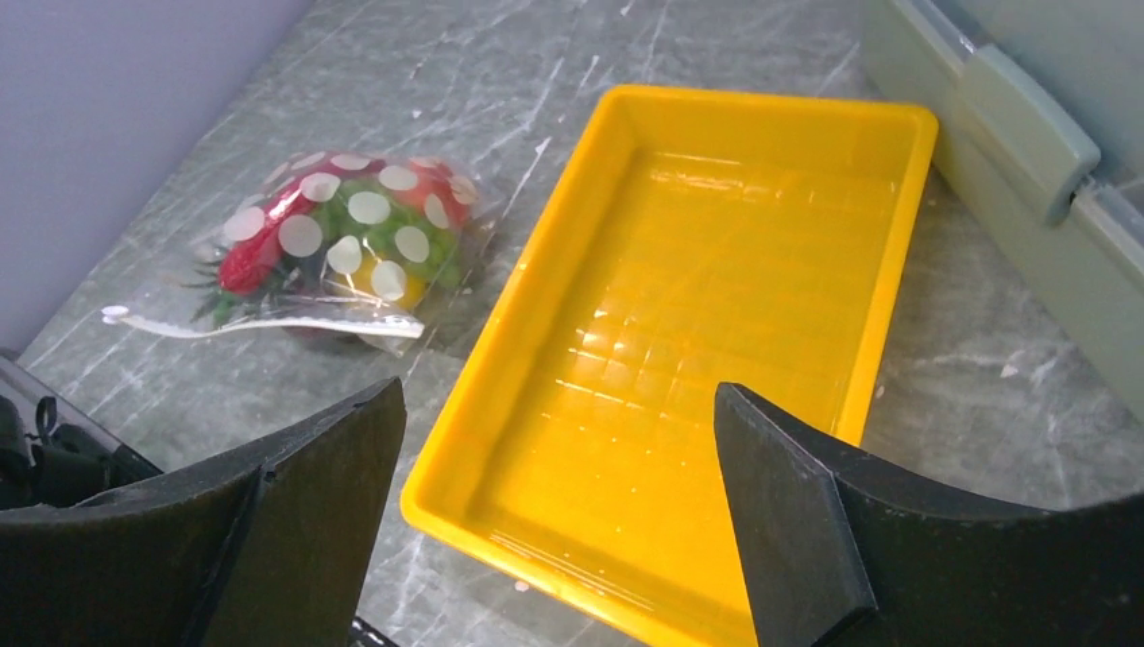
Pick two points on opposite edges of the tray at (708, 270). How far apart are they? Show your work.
Physical size: about 24.7 cm
Edge pixels: (527, 246), (864, 417)
Apparent size = sqrt((864 - 527)^2 + (417 - 246)^2) = 378 px
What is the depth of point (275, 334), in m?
0.56
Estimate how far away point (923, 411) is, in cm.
36.2
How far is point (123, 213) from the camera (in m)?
0.73
